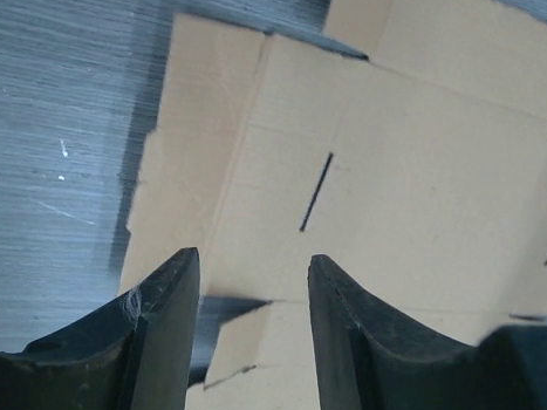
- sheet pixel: (443, 154)
